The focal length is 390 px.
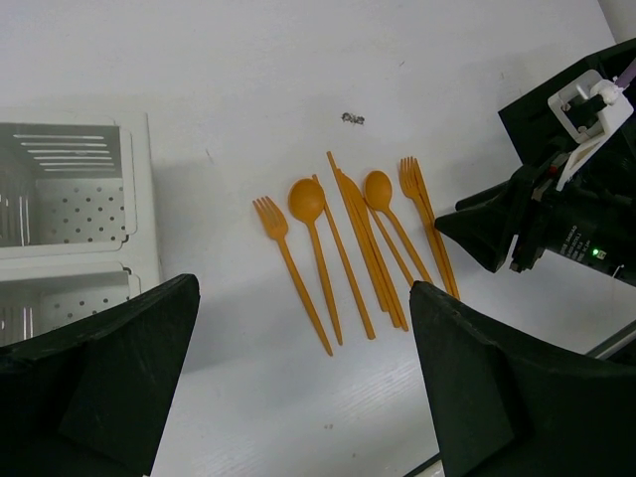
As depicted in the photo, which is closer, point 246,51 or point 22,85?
point 22,85

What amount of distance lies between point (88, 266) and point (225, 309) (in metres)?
0.162

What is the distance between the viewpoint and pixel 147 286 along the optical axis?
0.236 meters

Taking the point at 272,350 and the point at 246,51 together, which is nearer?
the point at 272,350

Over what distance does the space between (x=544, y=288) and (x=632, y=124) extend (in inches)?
8.49

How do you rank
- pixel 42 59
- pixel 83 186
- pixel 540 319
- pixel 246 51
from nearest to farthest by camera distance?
pixel 83 186 → pixel 42 59 → pixel 246 51 → pixel 540 319

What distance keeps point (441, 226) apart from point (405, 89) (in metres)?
0.203

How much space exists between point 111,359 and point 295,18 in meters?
0.469

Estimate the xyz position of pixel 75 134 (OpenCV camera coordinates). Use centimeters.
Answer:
(-15.6, -6.9, 24.8)

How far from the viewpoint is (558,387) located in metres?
0.057

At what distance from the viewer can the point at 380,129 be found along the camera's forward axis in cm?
46.9

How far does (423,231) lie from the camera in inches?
18.31

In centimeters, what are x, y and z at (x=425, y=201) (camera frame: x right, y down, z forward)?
(13.0, -4.9, 47.1)

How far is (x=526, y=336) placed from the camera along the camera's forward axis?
3.58 inches

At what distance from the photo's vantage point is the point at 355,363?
0.408 meters

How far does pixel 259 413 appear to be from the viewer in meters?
0.368

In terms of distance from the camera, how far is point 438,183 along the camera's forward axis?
19.09 inches

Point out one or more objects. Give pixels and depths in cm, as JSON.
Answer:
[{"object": "white container", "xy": [140, 199], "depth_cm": 24.4}]
